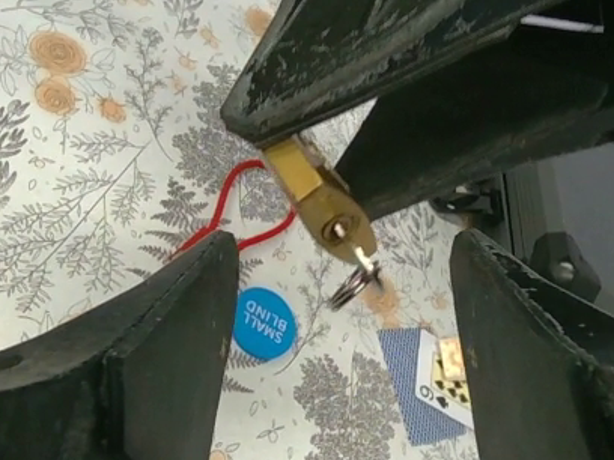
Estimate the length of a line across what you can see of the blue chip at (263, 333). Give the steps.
True size ≈ 4.8 cm
Edge pixels: (259, 358), (272, 290)
Apparent size = √((272 − 259)² + (358 − 290)²) = 69 px
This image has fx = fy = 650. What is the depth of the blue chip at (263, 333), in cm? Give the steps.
Depth = focal length × true size / apparent size = 650 × 4.8 / 69 = 45.2 cm
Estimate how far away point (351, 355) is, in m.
0.478
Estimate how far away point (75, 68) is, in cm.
46.6
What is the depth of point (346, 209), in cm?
14.5
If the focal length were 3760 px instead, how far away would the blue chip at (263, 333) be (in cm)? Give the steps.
Depth = focal length × true size / apparent size = 3760 × 4.8 / 69 = 261.6 cm
